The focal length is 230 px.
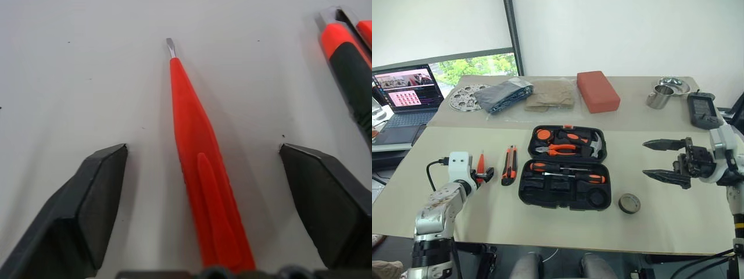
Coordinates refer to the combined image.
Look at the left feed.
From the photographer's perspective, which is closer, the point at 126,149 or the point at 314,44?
the point at 126,149

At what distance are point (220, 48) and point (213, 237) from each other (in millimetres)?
97

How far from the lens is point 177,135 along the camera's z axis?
0.100 metres

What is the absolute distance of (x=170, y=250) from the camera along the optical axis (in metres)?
0.082

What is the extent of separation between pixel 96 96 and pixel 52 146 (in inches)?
1.24

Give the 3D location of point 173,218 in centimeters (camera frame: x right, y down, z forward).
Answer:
(-0.5, 3.0, 8.7)

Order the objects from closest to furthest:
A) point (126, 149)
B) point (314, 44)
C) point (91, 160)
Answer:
point (91, 160)
point (126, 149)
point (314, 44)

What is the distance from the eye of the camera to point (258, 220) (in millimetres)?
86

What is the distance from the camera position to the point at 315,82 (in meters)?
0.114

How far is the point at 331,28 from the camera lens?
0.406 ft

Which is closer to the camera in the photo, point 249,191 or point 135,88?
point 249,191

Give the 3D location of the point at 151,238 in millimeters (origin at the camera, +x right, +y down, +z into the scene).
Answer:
(-13, 37, 84)

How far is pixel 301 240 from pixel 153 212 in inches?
2.20

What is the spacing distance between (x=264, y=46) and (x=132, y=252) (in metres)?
0.121

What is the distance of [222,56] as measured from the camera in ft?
0.405

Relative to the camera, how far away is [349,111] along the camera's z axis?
106mm

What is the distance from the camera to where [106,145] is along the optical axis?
10.3 cm

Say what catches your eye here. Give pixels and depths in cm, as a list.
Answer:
- small orange screwdriver (198,168): 9.1 cm
